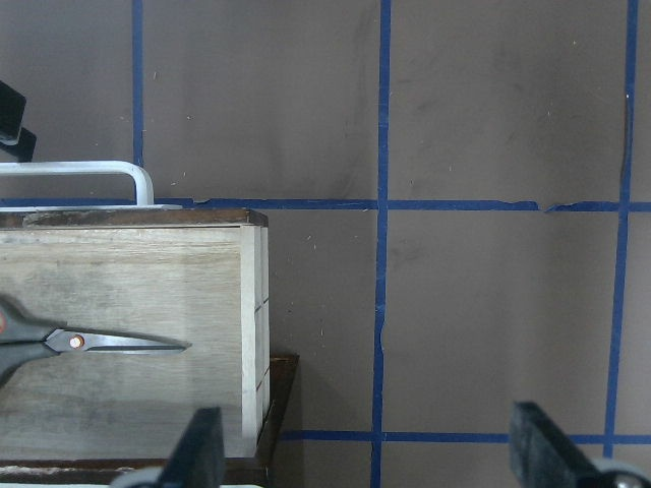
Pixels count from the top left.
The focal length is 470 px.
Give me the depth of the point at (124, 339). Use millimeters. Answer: Roughly 350 millimeters.
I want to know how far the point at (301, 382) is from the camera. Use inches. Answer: The point at (301, 382) sits about 19.2 inches away.
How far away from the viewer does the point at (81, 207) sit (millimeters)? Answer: Depth: 476 millimeters.
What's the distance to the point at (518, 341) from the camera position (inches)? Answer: Approximately 18.9 inches.
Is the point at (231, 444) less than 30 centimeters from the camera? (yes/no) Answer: No
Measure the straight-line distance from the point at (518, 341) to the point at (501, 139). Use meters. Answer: 0.203 meters or so.
